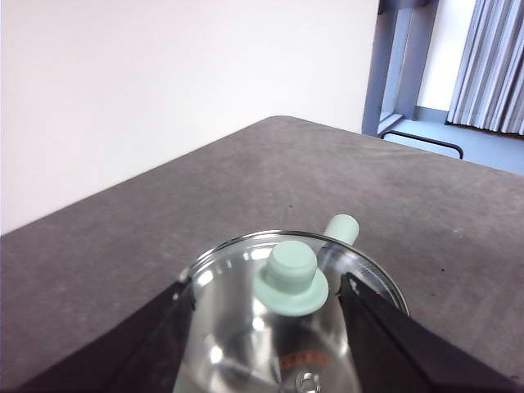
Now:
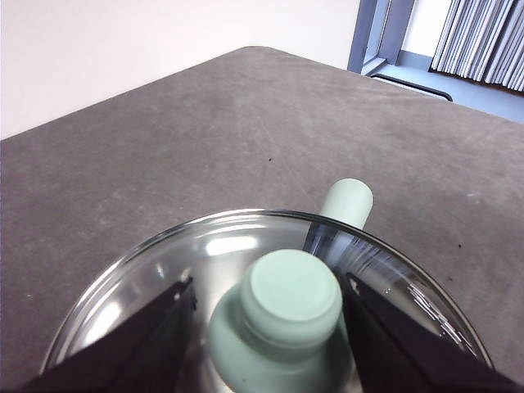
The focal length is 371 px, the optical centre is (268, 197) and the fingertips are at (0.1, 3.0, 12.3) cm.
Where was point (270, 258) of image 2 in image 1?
[283, 243]
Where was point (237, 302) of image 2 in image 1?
[266, 270]
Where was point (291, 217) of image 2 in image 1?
[300, 235]
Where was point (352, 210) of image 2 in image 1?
[343, 236]
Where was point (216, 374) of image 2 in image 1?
[257, 301]
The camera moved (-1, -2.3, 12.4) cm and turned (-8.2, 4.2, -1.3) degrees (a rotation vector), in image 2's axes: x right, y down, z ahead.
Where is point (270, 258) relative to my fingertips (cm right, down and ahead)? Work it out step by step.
Same point in image 1: (283, 243)
Lens distortion: small
Corrected for the turn = (283, 243) rotated by (8.2, -4.2, 1.3) degrees = (255, 190)
Shift in y = 190 − 258 = -68 px
Pixels from centre = 190 − 197 = -7 px
Depth = (focal length × move down − pixels from centre × move ahead) ÷ shift = (371 × (-2.3) − (-7) × 12.4) ÷ (-68) = (-853.3 − (-86.8)) ÷ (-68) = -766.5 ÷ (-68) = 11.3 cm
Right of the camera = (x − centre x) × depth ÷ focal length = (270 − 268) × 11.3 ÷ 371 = 0.1 cm
Down from the camera = (y − centre y) × depth ÷ focal length = (258 − 197) × 11.3 ÷ 371 = 1.9 cm
Offset = (right, down, depth) − fingertips = (0.1, 1.9, 11.3) − (0.1, 3.0, 12.3) = (0.0, -1.1, -1.0) cm
Between the fingers? maybe
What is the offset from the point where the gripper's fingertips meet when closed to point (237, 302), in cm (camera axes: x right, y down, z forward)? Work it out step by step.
Same point in image 1: (266, 270)
Lens distortion: small
Corrected for the turn = (266, 270) rotated by (8.2, -4.2, 1.3) degrees = (238, 216)
Shift in y = 216 − 302 = -86 px
Pixels from centre = 216 − 197 = 19 px
Depth = (focal length × move down − pixels from centre × move ahead) ÷ shift = (371 × (-2.3) − 19 × 12.4) ÷ (-86) = (-853.3 − 235.6) ÷ (-86) = -1088.9 ÷ (-86) = 12.7 cm
Right of the camera = (x − centre x) × depth ÷ focal length = (237 − 268) × 12.7 ÷ 371 = -1.1 cm
Down from the camera = (y − centre y) × depth ÷ focal length = (302 − 197) × 12.7 ÷ 371 = 3.6 cm
Offset = (right, down, depth) − fingertips = (-1.1, 3.6, 12.7) − (0.1, 3.0, 12.3) = (-1.2, 0.6, 0.4) cm
Between the fingers? yes
